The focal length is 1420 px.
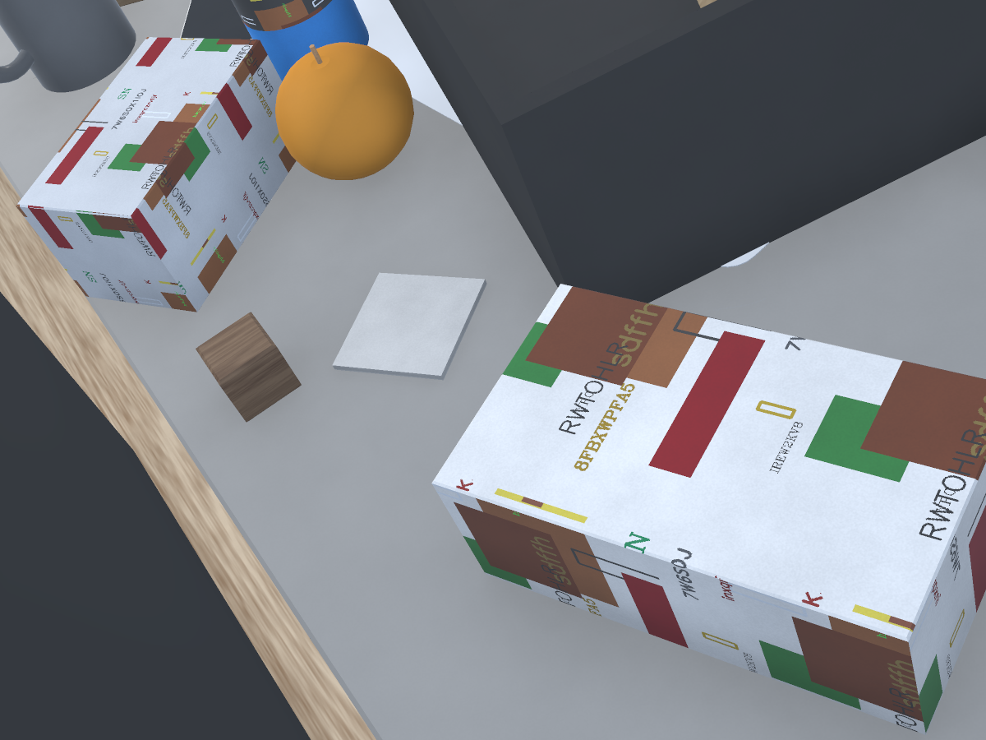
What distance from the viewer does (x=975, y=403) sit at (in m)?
0.45

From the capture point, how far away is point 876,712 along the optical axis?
0.46 m

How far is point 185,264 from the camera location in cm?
68.1

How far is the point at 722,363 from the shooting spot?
49.1 centimetres

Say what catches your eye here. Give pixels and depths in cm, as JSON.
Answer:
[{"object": "block", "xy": [248, 367], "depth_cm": 61.6}, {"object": "tile", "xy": [410, 326], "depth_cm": 63.7}]

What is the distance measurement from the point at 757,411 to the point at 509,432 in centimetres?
8.7

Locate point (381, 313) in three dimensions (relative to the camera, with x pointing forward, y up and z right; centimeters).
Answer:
(64.8, 2.6, -5.1)

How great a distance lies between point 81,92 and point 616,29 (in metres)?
0.34

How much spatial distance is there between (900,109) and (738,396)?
0.17 metres

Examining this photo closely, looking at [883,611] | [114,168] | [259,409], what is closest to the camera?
[883,611]

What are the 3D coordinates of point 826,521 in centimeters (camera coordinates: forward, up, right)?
(43.8, -4.7, 10.3)

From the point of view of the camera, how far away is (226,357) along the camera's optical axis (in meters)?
0.62

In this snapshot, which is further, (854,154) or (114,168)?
(114,168)

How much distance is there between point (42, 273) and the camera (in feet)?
7.15

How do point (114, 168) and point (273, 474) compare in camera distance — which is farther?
point (114, 168)

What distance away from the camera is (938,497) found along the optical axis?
0.43 meters

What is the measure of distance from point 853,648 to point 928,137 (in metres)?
0.26

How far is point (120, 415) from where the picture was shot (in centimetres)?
192.1
